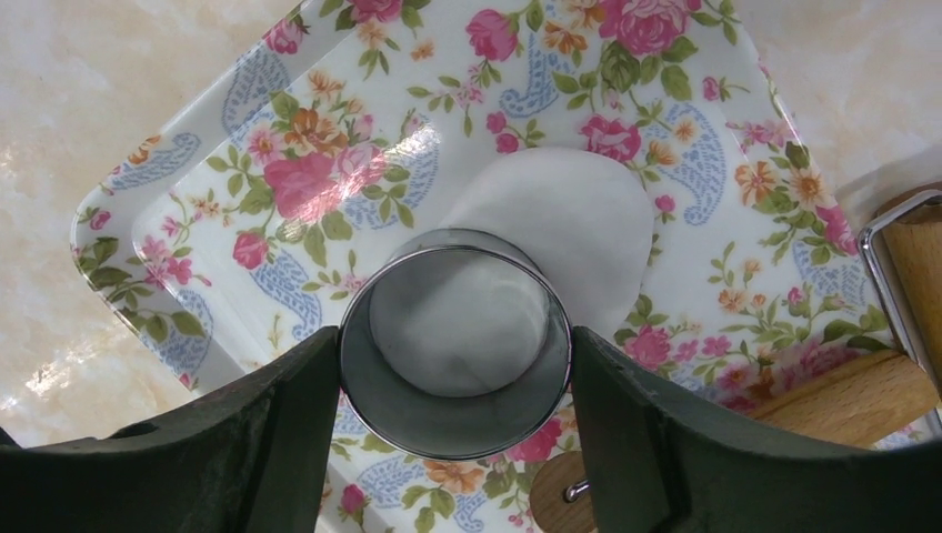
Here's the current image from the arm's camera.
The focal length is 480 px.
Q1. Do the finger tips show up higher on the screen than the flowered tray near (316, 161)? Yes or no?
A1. no

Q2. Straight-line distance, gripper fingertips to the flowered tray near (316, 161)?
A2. 7.5 centimetres

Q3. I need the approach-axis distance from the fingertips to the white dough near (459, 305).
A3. 1.1 centimetres

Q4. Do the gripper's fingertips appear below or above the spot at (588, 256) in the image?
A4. below

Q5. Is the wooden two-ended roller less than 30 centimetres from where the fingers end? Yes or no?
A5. yes

